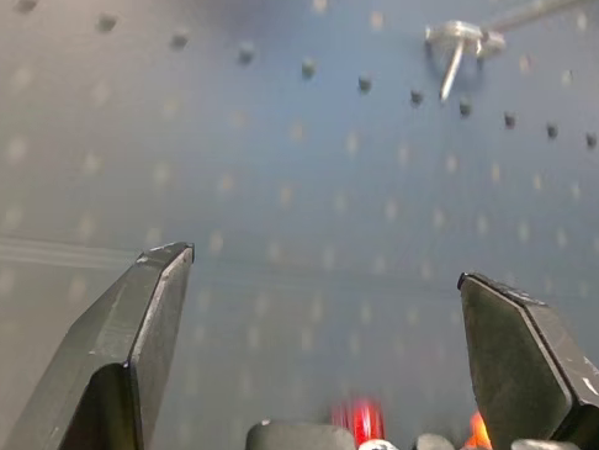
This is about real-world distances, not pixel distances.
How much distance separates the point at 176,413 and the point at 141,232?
0.268 ft

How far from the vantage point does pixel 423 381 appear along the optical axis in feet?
0.790

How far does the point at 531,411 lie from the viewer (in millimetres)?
88

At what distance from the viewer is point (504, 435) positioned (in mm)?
95

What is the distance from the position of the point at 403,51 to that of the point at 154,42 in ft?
0.402

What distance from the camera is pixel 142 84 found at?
22.0cm

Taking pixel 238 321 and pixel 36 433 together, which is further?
pixel 238 321

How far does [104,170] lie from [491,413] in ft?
0.590

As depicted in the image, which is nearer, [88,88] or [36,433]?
[36,433]

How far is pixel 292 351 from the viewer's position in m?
0.222

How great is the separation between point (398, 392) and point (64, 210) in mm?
177

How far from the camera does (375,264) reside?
9.35 inches

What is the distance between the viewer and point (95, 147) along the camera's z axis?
0.700 feet

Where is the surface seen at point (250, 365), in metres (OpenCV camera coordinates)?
(-0.022, 0.064, 0.217)

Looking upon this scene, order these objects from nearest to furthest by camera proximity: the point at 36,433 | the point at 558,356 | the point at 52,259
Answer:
the point at 36,433 < the point at 558,356 < the point at 52,259

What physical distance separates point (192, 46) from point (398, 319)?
0.162 m

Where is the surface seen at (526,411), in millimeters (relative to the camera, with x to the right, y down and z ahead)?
(43, 35, 90)

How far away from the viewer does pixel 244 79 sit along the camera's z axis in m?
0.232

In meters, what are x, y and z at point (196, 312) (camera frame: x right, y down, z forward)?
(-0.046, 0.039, 0.212)

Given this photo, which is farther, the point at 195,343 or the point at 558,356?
the point at 195,343

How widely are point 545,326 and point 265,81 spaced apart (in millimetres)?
177

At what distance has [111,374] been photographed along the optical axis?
7.7cm

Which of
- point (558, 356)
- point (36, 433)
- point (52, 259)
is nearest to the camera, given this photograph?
point (36, 433)
